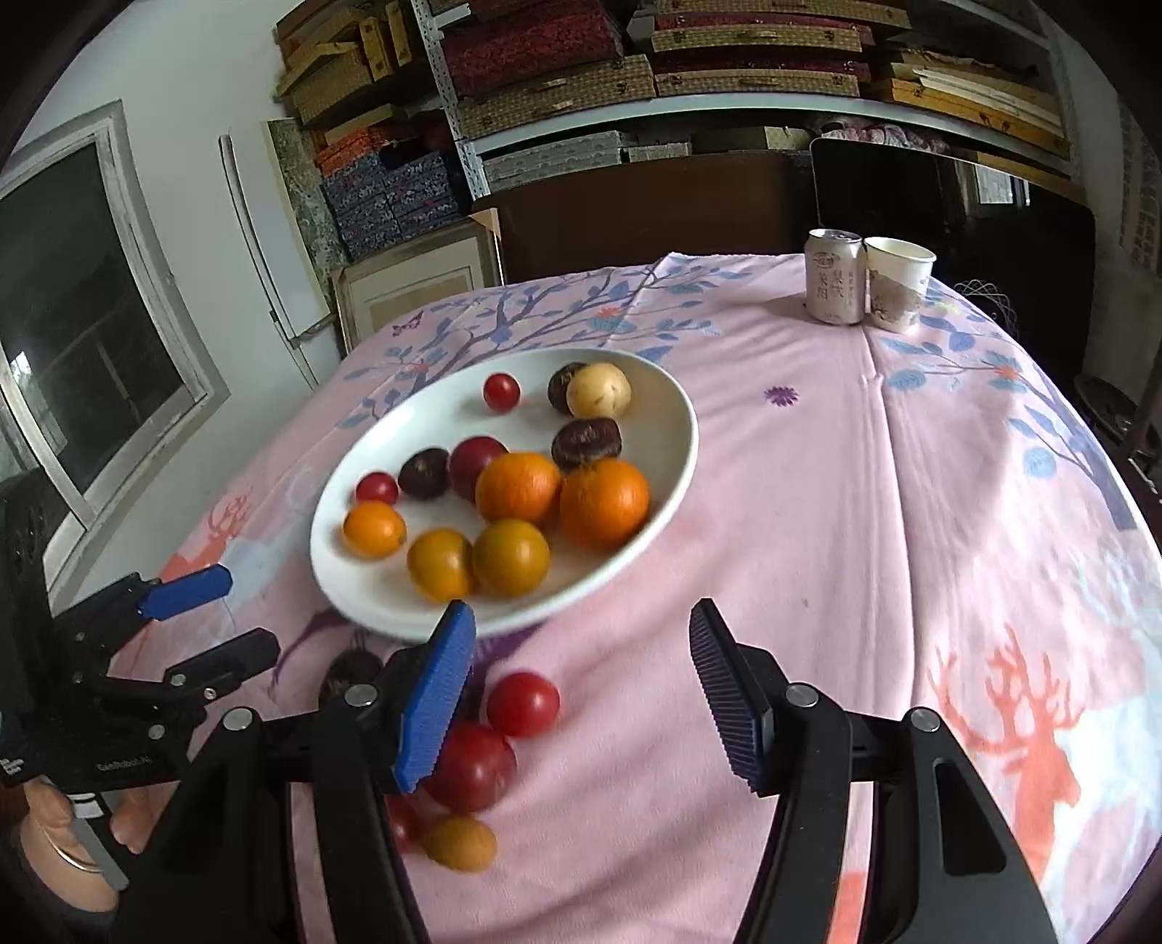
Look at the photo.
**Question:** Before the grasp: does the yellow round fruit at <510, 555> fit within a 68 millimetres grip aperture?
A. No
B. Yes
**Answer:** B

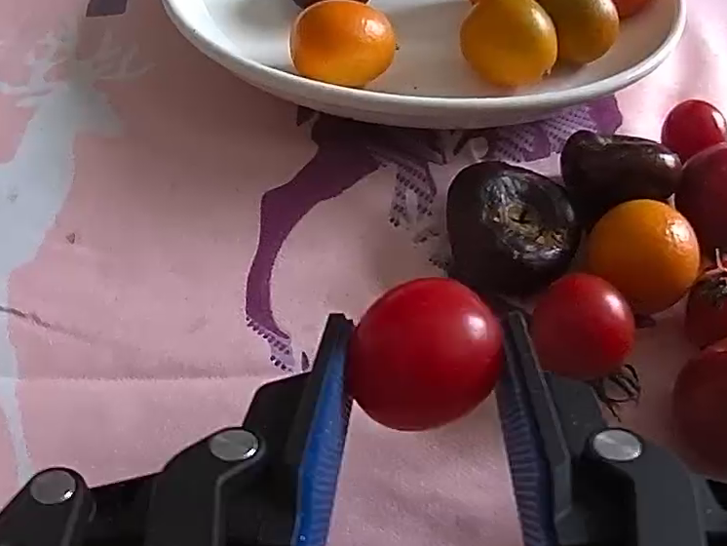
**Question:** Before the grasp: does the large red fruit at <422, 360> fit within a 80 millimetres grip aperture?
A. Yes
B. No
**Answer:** A

